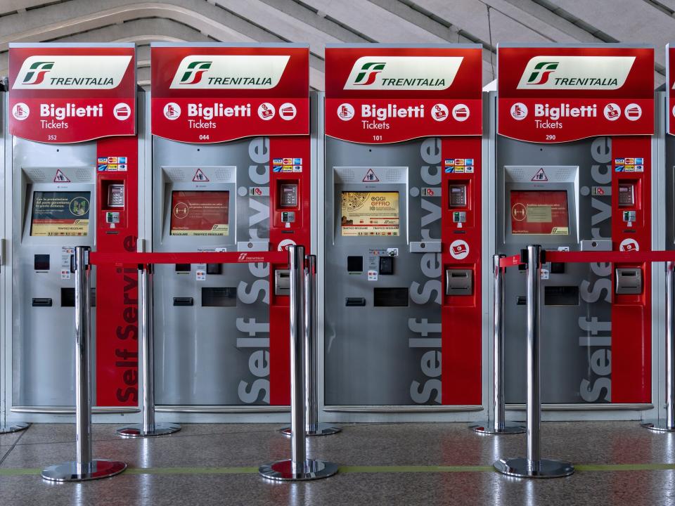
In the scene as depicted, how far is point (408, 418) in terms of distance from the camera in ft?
15.5

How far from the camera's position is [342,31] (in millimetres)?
14812

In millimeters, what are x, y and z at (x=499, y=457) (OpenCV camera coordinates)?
(865, 1094, 3717)

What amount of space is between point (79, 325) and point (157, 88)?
201 centimetres

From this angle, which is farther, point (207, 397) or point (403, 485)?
point (207, 397)

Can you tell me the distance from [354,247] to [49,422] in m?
2.38

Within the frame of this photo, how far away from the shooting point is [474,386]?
473cm

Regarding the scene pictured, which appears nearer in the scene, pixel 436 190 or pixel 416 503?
pixel 416 503

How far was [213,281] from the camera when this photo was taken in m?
4.74

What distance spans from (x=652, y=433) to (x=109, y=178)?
3.88m

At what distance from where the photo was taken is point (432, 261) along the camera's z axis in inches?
187

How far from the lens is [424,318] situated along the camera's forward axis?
4750 mm

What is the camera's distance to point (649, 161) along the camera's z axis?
477 centimetres

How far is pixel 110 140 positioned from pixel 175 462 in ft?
7.46

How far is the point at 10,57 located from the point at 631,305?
4.53m

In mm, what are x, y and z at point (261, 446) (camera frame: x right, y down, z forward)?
(-437, 1119, 4023)

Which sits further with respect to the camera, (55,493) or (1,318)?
(1,318)

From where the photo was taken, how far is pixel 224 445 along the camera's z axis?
4066 millimetres

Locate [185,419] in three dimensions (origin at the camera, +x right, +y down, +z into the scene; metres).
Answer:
(-1.03, 1.13, 4.71)

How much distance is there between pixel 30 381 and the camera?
4734mm

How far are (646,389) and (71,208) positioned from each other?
13.6 feet
